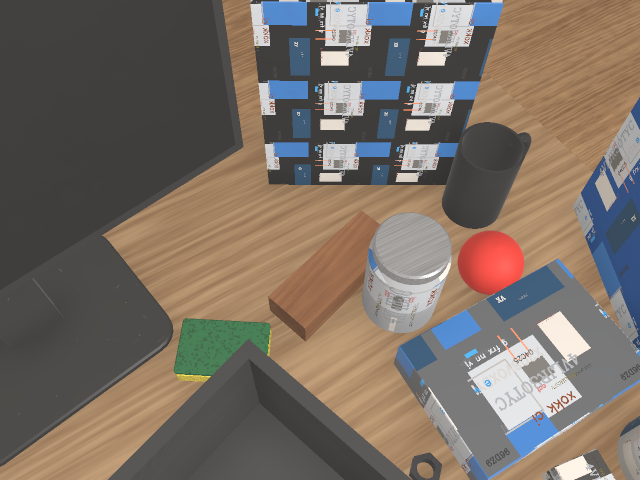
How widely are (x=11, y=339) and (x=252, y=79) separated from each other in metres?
1.334

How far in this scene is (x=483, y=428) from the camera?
544mm

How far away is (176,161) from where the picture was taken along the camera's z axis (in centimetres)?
57.4

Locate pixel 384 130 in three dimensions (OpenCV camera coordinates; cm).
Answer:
(6.8, -11.5, 65.8)

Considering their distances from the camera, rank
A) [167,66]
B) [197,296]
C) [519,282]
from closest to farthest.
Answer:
1. [167,66]
2. [519,282]
3. [197,296]

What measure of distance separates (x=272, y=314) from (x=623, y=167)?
380 millimetres

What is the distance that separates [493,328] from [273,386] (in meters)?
0.224

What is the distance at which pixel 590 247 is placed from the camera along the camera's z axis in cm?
69.3

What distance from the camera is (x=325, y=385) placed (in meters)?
0.611

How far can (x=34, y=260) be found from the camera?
1.756 ft

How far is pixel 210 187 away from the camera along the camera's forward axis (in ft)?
2.416

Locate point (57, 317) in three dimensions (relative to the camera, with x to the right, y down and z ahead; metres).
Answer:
(-0.264, 0.078, 0.628)

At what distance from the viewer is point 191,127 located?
556 millimetres

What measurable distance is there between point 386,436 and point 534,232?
290 millimetres

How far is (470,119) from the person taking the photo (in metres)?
0.796

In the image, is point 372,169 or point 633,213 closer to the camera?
point 633,213

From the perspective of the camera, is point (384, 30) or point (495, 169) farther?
point (495, 169)
